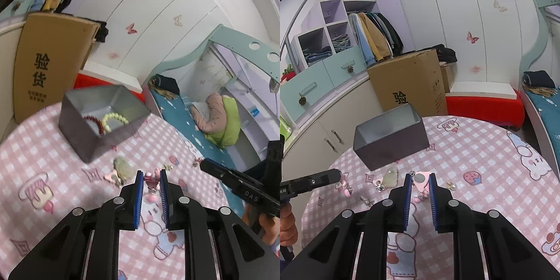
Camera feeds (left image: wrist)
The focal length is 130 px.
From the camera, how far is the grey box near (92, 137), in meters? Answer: I'd say 0.157 meters.
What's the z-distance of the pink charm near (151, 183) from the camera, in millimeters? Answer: 124 millimeters, roughly.
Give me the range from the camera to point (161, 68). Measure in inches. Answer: 56.3 inches.
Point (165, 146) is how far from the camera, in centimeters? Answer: Maybe 33.6 centimeters.
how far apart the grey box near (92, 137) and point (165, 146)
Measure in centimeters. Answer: approx 21.9 centimeters
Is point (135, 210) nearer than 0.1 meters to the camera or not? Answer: Yep
